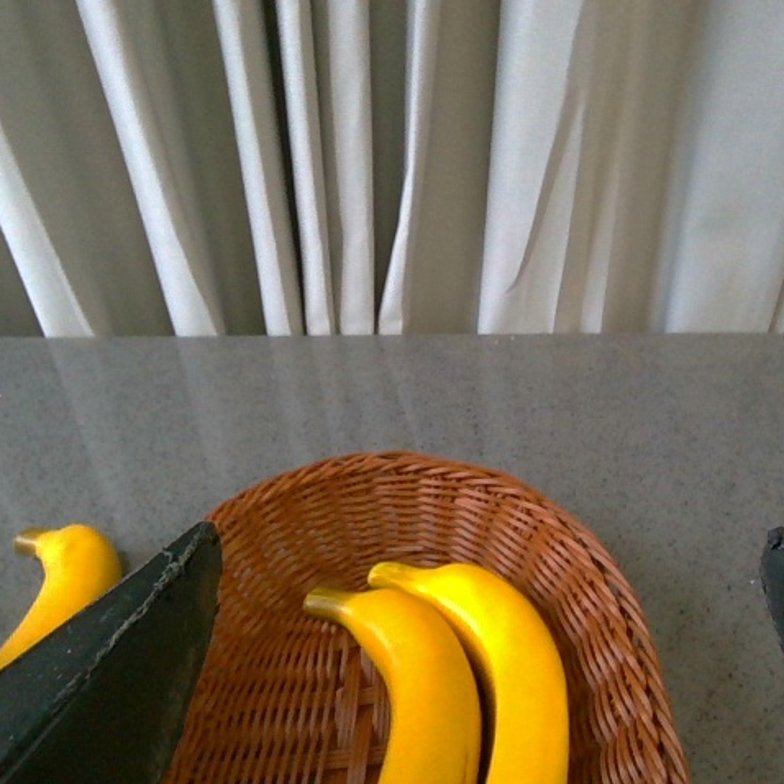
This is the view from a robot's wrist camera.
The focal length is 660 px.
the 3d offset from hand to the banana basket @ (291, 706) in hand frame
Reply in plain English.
To get to the banana basket @ (291, 706): 8.0cm to the left, 21.9cm down and 12.3cm forward.

